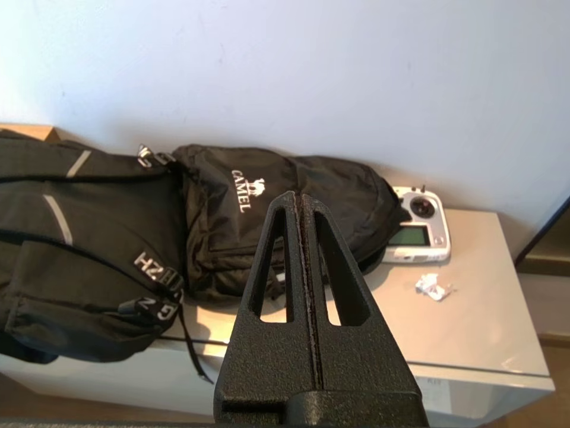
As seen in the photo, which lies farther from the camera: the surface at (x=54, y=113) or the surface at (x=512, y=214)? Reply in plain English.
I'd go with the surface at (x=512, y=214).

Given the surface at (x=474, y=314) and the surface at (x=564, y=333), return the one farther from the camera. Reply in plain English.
Farther: the surface at (x=564, y=333)

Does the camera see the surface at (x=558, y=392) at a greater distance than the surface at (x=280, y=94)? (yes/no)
Yes

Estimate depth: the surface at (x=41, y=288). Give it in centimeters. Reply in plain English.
48.0 centimetres from the camera.

